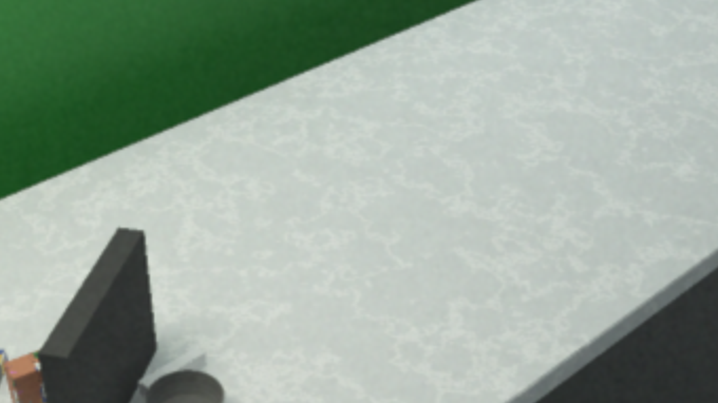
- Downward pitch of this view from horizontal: 33°
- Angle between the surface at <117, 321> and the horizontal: 90°
